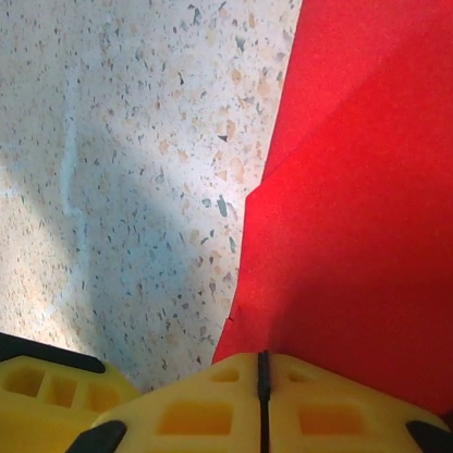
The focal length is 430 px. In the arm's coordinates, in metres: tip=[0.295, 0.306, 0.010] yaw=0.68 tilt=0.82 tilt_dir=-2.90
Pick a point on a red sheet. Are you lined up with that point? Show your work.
Red sheet: pixel (423, 261)
Where the gripper would land if lowered vertically: (268, 374)
Error right in the image ≈ 0.034 m
Error up in the image ≈ 0.032 m
Image right, in the arm's axes = (cos(yaw), sin(yaw)) = (cos(0.68), sin(0.68)) = (0.778, 0.629)
Image up, in the arm's axes = (-sin(yaw), cos(yaw)) = (-0.629, 0.778)
Move = error right × image right + error up × image up = 0.034 × (0.778, 0.629) + 0.032 × (-0.629, 0.778) = (0.006, 0.046) m
Target = tip + move = (0.295, 0.306) + (0.006, 0.046) = (0.301, 0.352) m
Distance to move = √(0.006² + 0.046²) = 0.046 m
Lined up (within 0.02 m)? 0.046 ≥ 0.02, so no
